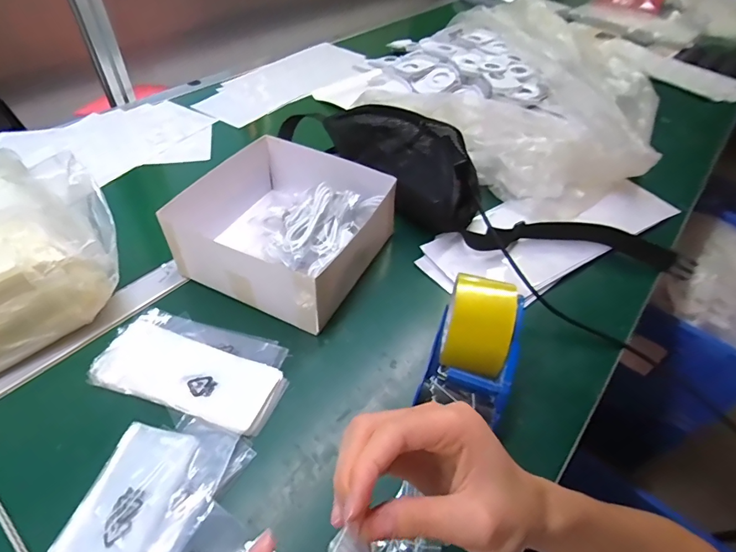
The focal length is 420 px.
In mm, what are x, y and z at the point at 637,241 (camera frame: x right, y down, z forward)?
(363, -47, 568)

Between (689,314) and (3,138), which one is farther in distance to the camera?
(689,314)

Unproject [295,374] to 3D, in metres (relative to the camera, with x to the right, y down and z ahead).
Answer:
(-0.075, 0.102, 0.434)

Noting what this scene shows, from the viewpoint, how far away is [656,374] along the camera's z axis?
98.3 centimetres

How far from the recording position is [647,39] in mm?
1240

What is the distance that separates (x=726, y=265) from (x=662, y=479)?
0.551 meters

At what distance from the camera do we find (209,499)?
34.7cm

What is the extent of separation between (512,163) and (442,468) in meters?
0.499

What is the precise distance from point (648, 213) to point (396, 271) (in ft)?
1.406

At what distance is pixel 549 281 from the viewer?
1.791 feet

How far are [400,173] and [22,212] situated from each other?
45.1 cm

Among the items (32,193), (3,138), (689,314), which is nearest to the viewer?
(32,193)

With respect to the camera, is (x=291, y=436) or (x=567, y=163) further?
(x=567, y=163)

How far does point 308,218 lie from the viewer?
0.510 m

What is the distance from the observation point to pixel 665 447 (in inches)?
40.88

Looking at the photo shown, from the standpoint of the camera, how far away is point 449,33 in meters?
0.938

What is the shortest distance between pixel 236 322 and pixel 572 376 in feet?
1.246

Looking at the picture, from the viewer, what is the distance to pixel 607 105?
0.703 meters

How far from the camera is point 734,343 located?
2.836 feet

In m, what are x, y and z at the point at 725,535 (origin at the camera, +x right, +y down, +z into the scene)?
(0.853, 0.620, 1.005)

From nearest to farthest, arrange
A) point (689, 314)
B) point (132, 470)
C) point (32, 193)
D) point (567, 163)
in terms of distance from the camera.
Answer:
point (132, 470)
point (32, 193)
point (567, 163)
point (689, 314)

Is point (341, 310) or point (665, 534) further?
point (341, 310)

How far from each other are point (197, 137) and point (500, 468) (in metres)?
0.730
